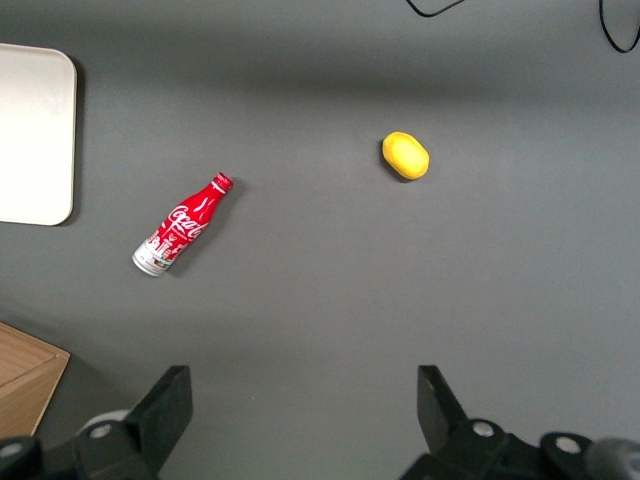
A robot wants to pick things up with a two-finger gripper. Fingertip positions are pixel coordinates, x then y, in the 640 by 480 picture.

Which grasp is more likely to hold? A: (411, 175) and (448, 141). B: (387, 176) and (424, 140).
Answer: B

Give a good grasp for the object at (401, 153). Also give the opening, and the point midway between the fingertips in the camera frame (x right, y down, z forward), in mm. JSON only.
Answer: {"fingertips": [[387, 172], [420, 139]], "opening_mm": 74, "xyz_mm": [125, -134, 612]}

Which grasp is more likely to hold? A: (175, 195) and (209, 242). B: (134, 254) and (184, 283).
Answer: A

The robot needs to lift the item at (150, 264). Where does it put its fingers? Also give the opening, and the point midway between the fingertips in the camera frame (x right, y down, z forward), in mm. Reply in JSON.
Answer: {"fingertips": [[170, 207], [205, 239]], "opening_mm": 71, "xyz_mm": [-211, -27, 596]}

